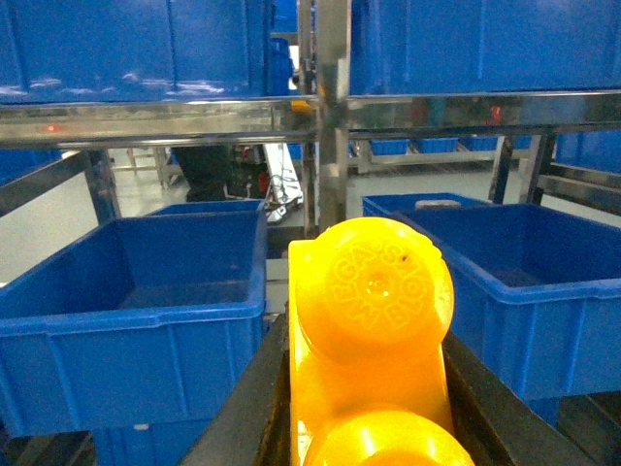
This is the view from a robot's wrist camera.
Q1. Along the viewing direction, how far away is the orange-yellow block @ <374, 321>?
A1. 6.5 centimeters

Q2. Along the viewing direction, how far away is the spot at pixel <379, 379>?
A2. 7.0 centimeters

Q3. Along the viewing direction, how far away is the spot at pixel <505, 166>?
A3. 124.9 centimeters

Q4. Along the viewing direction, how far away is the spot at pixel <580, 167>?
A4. 115.4 centimeters

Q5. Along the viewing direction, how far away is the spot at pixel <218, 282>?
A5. 93.8 centimeters

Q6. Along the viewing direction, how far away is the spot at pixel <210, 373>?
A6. 47.6 centimeters

